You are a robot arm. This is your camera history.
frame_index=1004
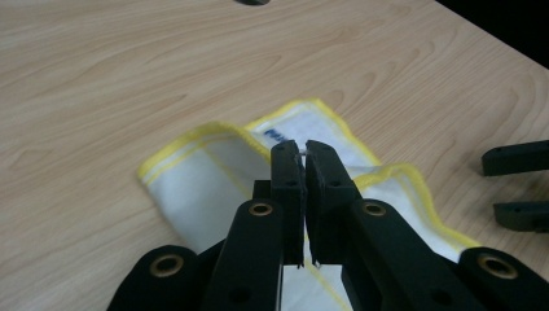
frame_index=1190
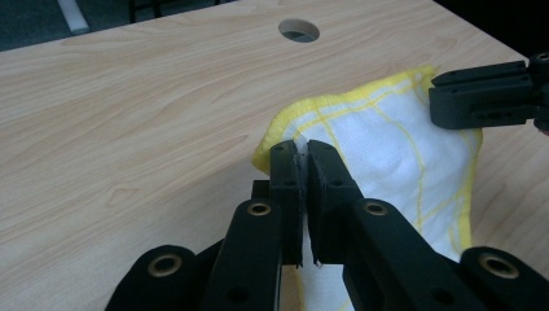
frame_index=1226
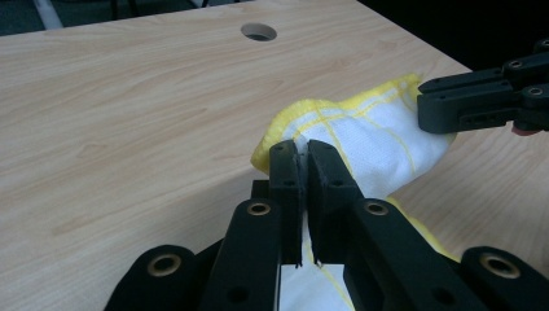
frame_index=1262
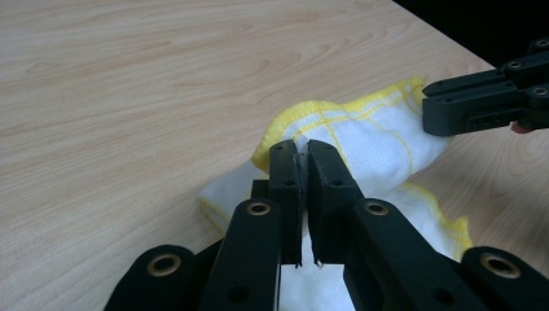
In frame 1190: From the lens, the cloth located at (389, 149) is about 12.3 cm away.
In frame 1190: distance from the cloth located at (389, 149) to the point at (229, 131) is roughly 14.3 cm
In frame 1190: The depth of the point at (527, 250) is 20.8 cm.
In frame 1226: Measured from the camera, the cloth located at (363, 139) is 12.1 cm away.
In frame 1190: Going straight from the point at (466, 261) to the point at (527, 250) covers 21.8 cm.
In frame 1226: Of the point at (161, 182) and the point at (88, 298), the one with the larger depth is the point at (161, 182).
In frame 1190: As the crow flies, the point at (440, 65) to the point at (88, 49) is 38.3 cm.
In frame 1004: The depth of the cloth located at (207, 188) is 16.5 cm.
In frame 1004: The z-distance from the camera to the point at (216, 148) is 17.6 cm.
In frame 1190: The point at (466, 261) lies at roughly 5.6 cm from the camera.
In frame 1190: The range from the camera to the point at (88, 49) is 27.0 cm.
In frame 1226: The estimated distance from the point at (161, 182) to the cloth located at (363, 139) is 15.9 cm.
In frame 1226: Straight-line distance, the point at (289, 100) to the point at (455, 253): 20.3 cm.
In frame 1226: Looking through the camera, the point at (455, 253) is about 21.8 cm away.
